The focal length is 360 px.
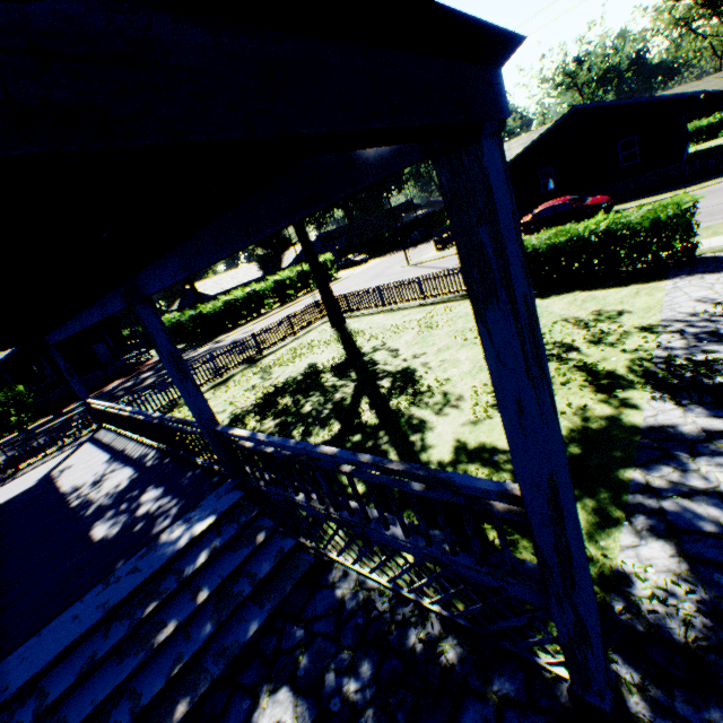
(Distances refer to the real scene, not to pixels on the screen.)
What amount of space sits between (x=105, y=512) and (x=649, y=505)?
28.1 ft

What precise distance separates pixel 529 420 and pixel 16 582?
7.88 metres

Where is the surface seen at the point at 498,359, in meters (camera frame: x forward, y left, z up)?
(1.93, -0.73, 0.01)

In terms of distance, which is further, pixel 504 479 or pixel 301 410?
pixel 301 410

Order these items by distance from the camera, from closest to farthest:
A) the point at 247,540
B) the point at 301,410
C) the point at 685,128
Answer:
the point at 247,540 < the point at 301,410 < the point at 685,128

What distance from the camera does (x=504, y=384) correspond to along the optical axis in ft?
6.51

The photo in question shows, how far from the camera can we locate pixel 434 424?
24.3ft

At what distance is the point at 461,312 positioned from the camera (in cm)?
1385

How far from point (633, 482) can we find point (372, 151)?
5.05m

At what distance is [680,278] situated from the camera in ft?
31.7

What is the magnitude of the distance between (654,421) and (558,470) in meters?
4.60

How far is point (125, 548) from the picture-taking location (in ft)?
17.7

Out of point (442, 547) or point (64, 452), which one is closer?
point (442, 547)

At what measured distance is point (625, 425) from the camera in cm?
554

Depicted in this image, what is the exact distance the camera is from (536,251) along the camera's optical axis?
12.5 meters

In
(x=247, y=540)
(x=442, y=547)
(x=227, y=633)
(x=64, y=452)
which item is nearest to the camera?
(x=442, y=547)

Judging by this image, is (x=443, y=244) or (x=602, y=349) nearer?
(x=602, y=349)

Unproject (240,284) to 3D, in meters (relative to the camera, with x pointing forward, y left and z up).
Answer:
(50.53, 16.98, 10.82)

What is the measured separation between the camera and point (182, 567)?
4.73 meters

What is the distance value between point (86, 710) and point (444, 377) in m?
8.02

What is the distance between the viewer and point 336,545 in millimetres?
5379

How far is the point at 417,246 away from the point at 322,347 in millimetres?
34410

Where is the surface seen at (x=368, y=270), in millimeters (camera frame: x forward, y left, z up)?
(40719, -827, 10243)
